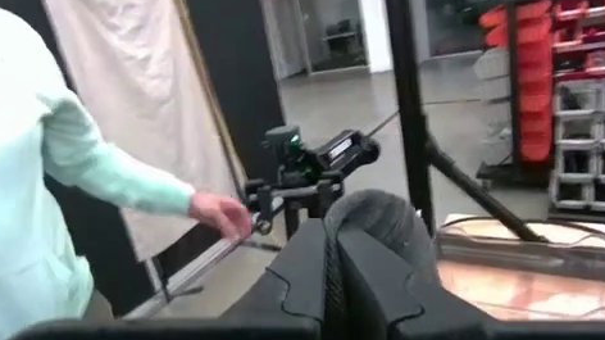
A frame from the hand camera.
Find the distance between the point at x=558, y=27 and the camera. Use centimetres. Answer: About 204.1 cm.
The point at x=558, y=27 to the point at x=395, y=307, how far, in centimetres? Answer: Around 243.8 cm, point to point.
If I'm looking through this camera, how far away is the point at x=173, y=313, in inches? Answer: It's roughly 88.2 in from the lens.
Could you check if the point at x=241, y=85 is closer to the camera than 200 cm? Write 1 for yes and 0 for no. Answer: 0
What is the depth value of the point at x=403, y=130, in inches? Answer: Estimated at 30.1 in.
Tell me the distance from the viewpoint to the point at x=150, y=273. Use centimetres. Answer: I'd estimate 230.1 cm.
